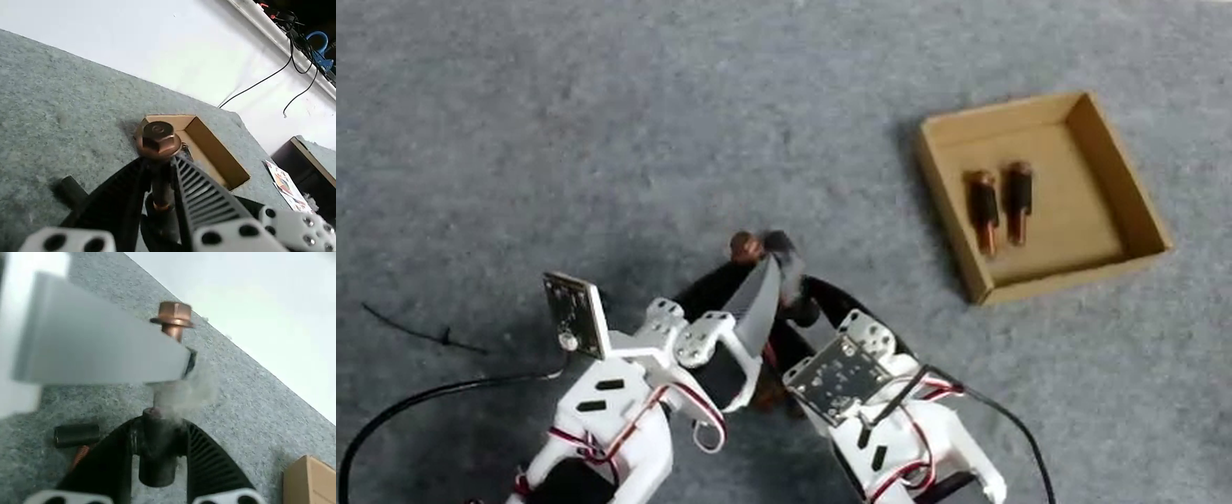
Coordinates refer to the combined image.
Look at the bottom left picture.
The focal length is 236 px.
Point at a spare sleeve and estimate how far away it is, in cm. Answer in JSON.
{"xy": [76, 435], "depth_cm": 19.5}
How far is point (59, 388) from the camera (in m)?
0.233
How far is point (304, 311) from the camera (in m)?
0.394
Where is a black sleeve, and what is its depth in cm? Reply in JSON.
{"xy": [156, 462], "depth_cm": 10.6}
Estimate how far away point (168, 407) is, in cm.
10.6
